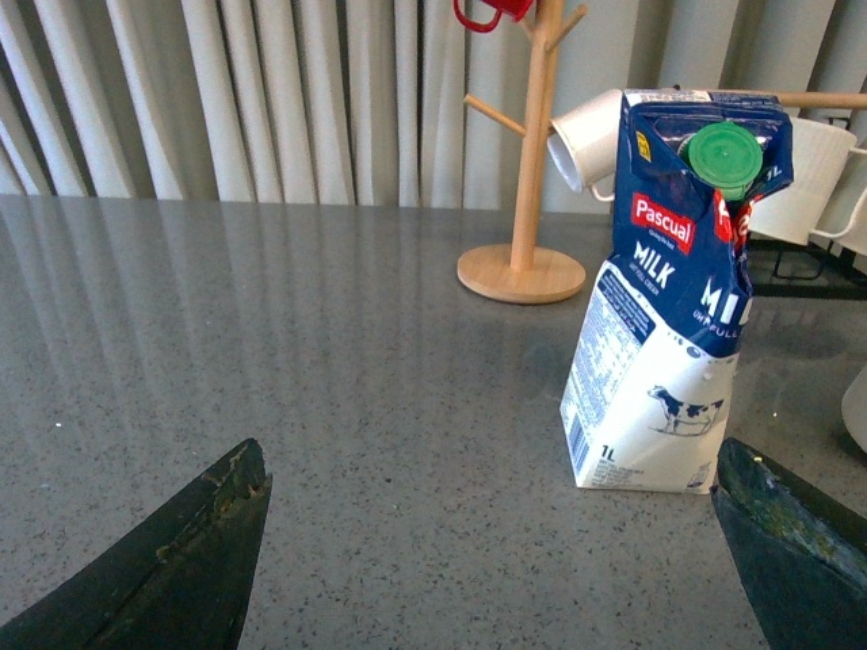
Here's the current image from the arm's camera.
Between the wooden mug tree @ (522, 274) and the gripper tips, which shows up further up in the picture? the wooden mug tree @ (522, 274)
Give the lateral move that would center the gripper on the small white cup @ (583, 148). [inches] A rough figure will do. 5 in right
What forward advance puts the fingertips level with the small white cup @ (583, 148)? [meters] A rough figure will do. 0.39 m
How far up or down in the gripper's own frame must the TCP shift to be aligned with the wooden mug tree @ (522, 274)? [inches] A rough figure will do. 6 in down
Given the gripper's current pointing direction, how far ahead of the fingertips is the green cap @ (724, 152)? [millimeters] 149 mm
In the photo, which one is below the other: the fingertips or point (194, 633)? point (194, 633)
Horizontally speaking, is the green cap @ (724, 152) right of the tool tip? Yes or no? yes
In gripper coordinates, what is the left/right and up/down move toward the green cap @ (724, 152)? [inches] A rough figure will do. 4 in right, 1 in up
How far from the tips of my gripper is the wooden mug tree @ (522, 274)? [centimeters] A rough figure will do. 44 cm
